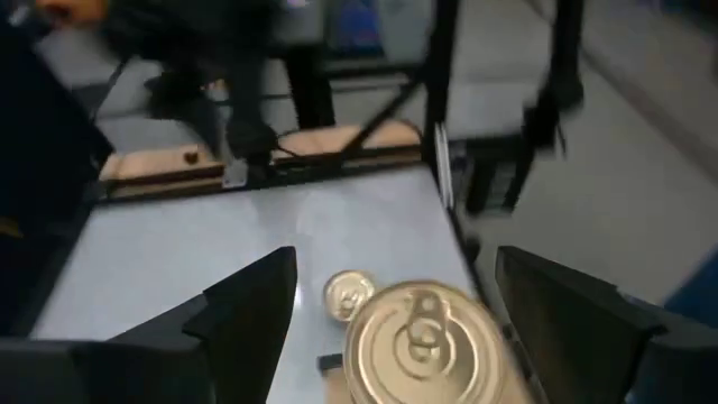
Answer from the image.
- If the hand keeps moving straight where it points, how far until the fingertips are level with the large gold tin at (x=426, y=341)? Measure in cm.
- about 5.9 cm
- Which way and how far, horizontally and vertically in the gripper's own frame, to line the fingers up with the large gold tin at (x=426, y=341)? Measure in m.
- 0.024 m to the right, 0.077 m down
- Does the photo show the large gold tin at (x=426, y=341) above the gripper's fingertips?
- no
